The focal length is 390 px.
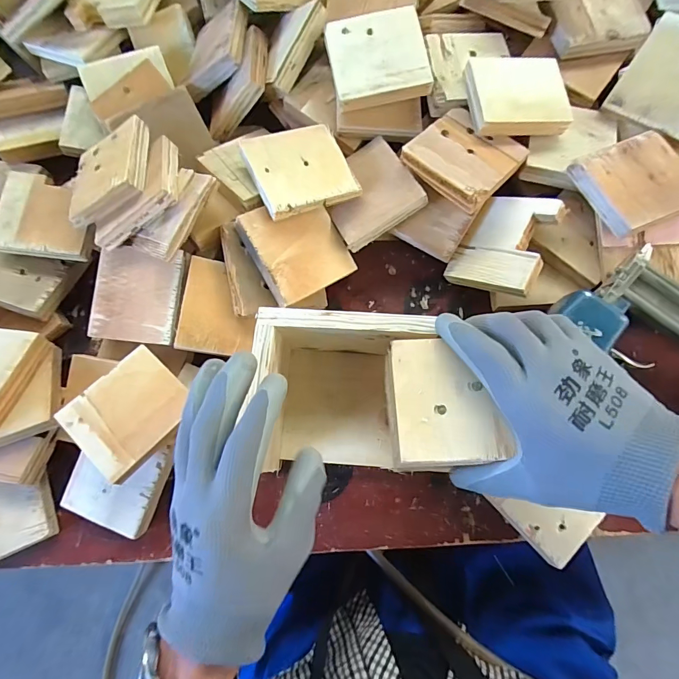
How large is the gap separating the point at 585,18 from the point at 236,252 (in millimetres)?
429

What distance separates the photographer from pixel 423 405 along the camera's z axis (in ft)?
0.890

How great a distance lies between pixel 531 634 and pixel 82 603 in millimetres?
1029

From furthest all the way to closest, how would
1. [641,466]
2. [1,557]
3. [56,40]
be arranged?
[56,40] > [1,557] > [641,466]

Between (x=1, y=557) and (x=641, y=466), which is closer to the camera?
(x=641, y=466)

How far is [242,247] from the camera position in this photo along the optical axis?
1.184 feet

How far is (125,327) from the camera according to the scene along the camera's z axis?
36.8cm

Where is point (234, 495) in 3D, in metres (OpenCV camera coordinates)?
(-0.059, 0.088, 0.220)

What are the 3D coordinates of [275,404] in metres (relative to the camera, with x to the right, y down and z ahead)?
(-0.040, 0.041, 0.243)

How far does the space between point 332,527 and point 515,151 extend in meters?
0.388

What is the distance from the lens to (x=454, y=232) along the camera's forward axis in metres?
0.379

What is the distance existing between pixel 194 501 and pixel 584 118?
0.488 m

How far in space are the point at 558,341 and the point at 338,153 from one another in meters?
0.261

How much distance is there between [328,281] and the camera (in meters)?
0.376

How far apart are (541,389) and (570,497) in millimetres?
69

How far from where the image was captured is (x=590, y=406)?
0.735ft

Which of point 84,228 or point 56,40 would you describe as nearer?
point 84,228

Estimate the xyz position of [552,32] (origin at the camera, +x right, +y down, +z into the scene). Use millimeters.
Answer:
(221, -320, 404)

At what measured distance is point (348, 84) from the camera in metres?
0.365

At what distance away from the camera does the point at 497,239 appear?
0.372 meters

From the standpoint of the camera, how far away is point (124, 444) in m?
0.322

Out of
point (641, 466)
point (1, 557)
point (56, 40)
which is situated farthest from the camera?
point (56, 40)

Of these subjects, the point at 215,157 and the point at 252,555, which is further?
the point at 215,157
